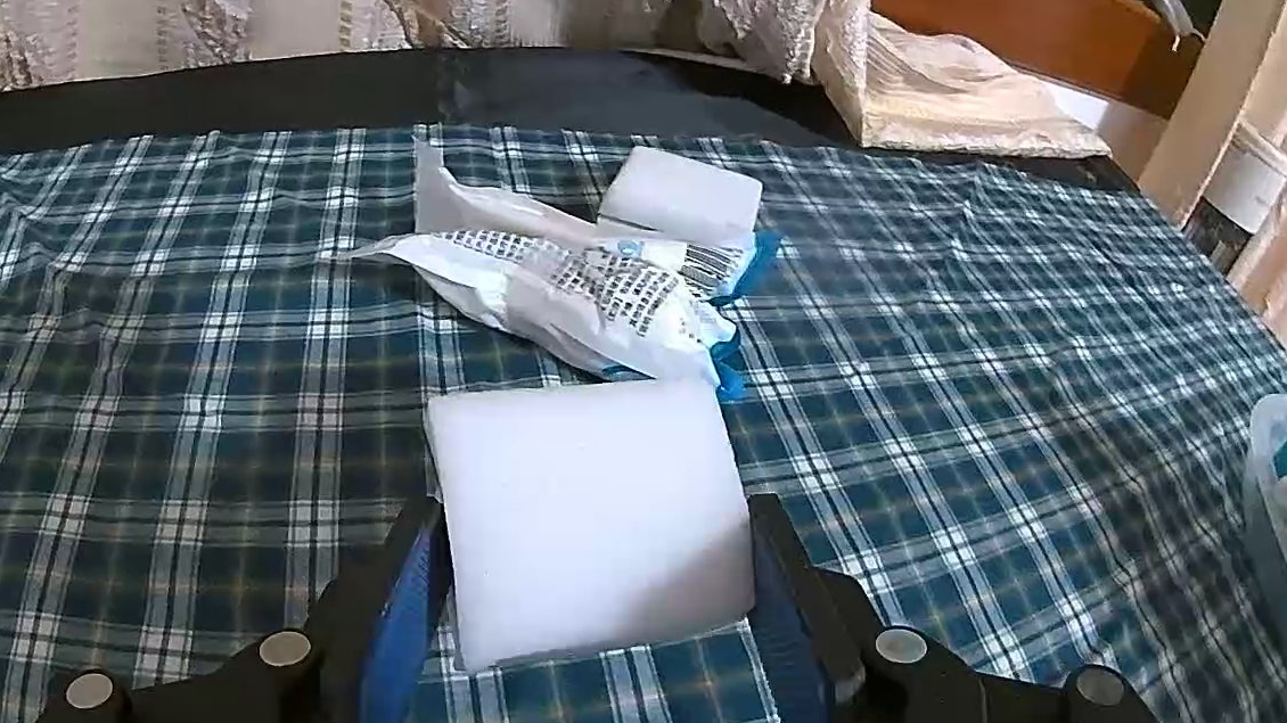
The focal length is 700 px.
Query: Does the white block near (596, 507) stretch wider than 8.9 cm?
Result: no
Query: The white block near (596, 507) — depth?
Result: Looks like 10.7 cm.
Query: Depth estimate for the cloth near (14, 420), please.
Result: I'd say 16.9 cm.
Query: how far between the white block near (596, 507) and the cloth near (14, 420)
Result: Best guess: 20.0 cm.
